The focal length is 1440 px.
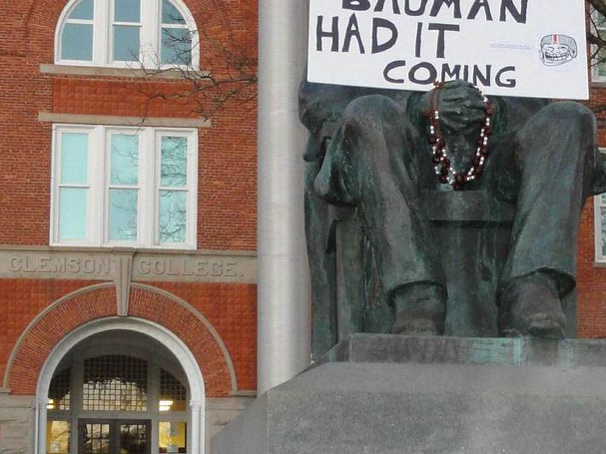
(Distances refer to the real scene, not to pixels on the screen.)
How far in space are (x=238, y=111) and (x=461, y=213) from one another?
22919mm

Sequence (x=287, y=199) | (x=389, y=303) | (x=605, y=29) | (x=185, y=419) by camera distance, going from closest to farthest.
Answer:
1. (x=389, y=303)
2. (x=287, y=199)
3. (x=605, y=29)
4. (x=185, y=419)

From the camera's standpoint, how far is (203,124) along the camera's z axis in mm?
27642

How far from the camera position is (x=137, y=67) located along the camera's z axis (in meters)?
27.6

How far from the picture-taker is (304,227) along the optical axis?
715cm

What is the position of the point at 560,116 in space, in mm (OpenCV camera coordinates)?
(885, -381, 4937)

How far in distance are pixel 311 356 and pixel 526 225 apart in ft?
6.45

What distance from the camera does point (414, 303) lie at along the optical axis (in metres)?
4.73

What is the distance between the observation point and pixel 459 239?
520cm

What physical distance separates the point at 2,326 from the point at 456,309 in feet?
73.4

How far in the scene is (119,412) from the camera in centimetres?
2973

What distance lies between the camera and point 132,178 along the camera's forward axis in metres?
27.4

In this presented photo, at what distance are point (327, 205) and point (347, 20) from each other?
856 mm

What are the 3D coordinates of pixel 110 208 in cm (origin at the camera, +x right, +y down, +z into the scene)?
(-362, -35, 2719)

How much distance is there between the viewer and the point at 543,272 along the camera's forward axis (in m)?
4.80

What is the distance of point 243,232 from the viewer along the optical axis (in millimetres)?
27377

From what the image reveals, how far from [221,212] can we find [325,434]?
23.3 meters

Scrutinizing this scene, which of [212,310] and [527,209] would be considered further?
[212,310]

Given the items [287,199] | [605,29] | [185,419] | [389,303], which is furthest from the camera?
[185,419]

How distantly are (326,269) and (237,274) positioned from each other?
21349 mm

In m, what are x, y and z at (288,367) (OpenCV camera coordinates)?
(-0.08, 0.76, 7.77)

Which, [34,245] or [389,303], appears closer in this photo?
[389,303]

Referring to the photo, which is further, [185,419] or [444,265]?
[185,419]
